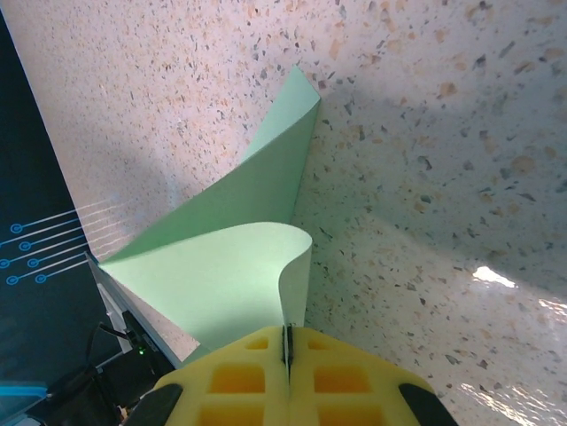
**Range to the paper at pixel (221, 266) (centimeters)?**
Roughly 10.8 centimetres.

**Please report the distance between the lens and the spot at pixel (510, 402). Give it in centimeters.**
About 10.1 centimetres from the camera.

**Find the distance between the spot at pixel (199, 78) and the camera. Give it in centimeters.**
Close to 16.3 centimetres.

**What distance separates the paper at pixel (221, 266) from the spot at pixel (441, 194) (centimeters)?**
6.7 centimetres or so.

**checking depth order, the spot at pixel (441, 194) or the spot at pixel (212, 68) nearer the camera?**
the spot at pixel (441, 194)

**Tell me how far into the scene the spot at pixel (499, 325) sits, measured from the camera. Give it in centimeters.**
It's 9.5 centimetres away.

